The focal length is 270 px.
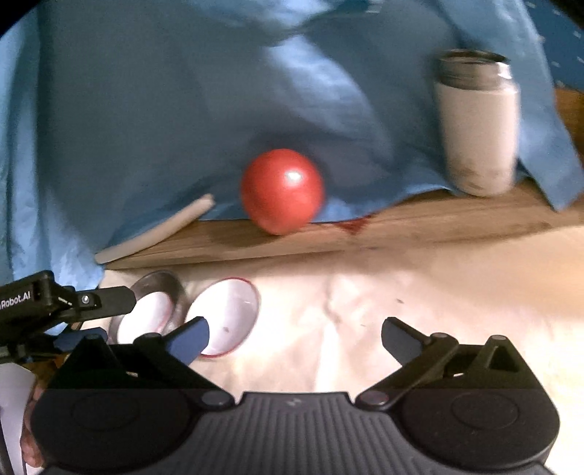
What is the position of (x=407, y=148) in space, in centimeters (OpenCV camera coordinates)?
(10.1, -9.4, 21.8)

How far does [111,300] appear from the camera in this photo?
0.462ft

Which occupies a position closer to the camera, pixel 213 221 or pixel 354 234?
pixel 354 234

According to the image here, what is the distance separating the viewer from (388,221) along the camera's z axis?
0.205m

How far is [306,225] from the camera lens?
0.228 metres

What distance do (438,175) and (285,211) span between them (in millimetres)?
132

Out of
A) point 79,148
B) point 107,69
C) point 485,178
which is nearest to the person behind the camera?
point 485,178

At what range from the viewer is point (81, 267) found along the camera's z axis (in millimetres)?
333

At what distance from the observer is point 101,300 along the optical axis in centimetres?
13.5

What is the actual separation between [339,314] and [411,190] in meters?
0.125

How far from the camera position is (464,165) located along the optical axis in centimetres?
17.4

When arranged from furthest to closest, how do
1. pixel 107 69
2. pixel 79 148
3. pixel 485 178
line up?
pixel 79 148 → pixel 107 69 → pixel 485 178

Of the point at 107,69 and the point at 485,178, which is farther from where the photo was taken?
the point at 107,69

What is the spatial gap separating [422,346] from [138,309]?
1.077 feet

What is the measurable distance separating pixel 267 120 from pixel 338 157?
72 millimetres

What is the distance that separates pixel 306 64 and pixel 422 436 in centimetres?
21.7

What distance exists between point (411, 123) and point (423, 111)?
1.7 cm

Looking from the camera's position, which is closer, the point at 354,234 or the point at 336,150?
the point at 354,234

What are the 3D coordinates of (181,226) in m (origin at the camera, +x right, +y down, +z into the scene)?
(-0.140, -0.031, 0.306)

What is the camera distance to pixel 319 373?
0.207 metres

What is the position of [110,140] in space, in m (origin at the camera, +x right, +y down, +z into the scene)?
(-0.228, -0.136, 0.251)

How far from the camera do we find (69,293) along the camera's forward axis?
11.6cm

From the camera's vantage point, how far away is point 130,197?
1.016ft
